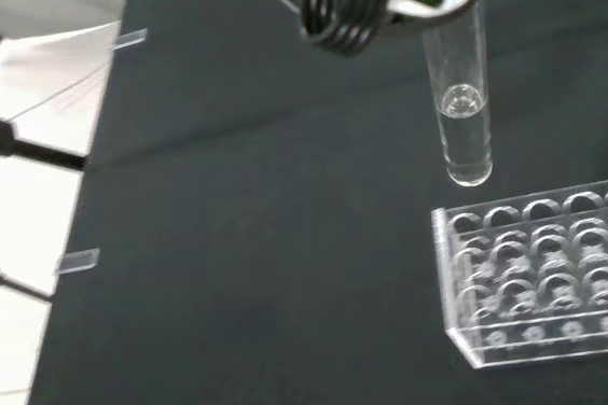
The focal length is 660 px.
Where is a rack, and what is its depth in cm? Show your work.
Position in the image: (571, 271)
Edge pixels: (559, 189), (581, 355)
Size in the image = sqrt((581 - 559)^2 + (355 - 189)^2) = 167 px
Physical size: about 10.6 cm
Depth = focal length * physical size / size in the image = 660 * 10.6 / 167 = 41.9 cm
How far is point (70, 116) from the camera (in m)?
1.95
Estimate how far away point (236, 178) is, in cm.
61.2
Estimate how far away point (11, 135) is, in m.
0.74
